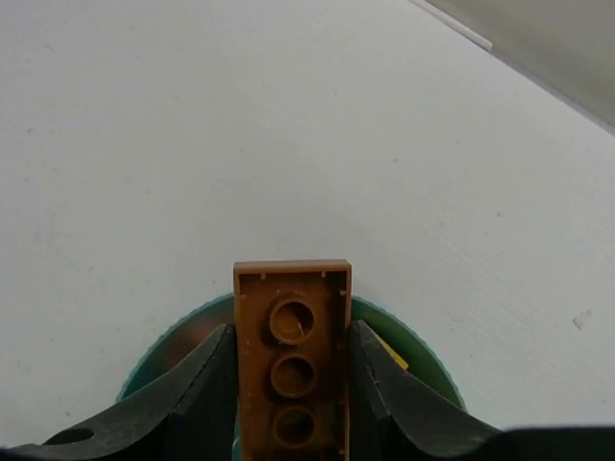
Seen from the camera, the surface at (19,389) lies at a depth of 28.3 cm.
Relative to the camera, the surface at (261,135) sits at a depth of 39.5 cm.
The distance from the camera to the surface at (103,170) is 36.2 cm.
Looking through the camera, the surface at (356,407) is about 12.3 cm away.
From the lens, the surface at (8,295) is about 30.9 cm away.
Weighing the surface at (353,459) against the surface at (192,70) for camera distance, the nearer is the surface at (353,459).
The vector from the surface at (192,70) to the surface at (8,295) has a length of 21.6 cm.
